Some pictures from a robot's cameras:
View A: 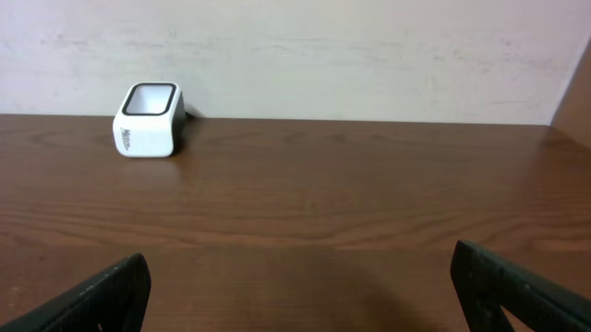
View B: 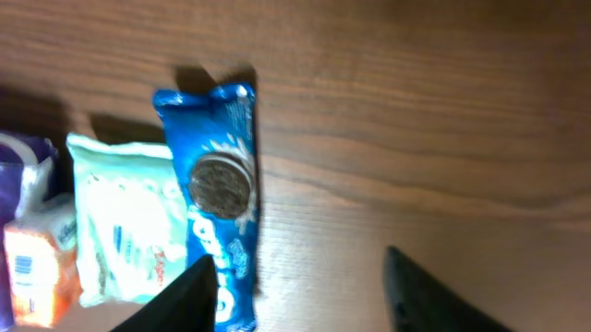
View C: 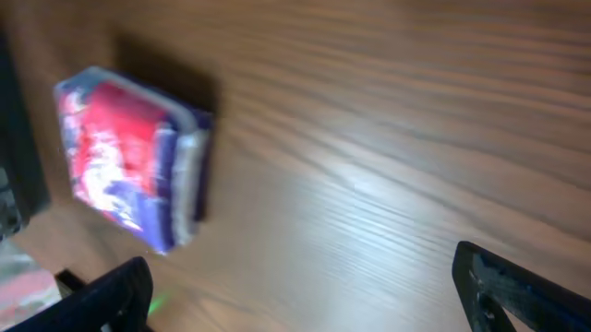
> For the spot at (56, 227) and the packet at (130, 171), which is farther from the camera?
The spot at (56, 227) lies farther out.
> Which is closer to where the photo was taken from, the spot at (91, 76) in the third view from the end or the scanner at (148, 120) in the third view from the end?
The scanner at (148, 120) in the third view from the end is closer to the camera.
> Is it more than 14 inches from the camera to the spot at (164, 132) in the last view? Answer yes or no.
no
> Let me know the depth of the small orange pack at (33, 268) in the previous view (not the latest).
Close to 7.2 inches.
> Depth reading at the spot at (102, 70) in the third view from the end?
20.9 inches or so.
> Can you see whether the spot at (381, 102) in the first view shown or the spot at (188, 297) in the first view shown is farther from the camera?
I'd go with the spot at (381, 102) in the first view shown.
